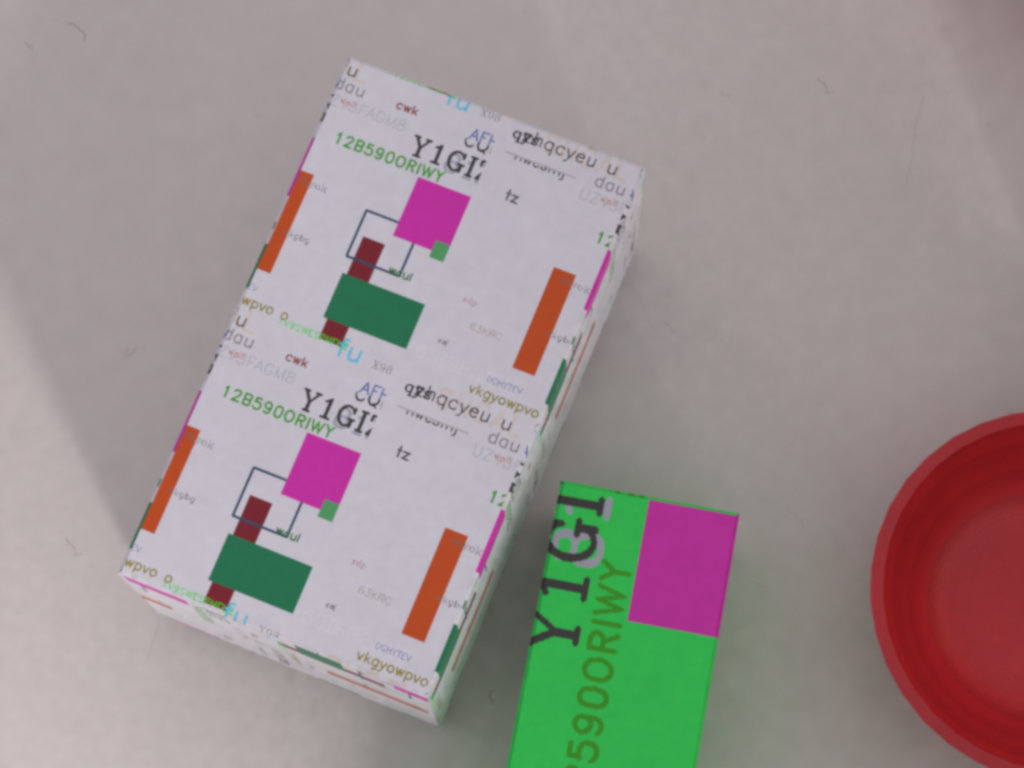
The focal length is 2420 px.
range to the box near (389, 391)	534 millimeters.
estimated depth of point (370, 300)	539 millimeters.
depth at point (425, 522)	527 millimeters.
deeper of point (245, 228) and point (366, 523)	Point (245, 228).
point (378, 237) z-depth	543 millimeters.
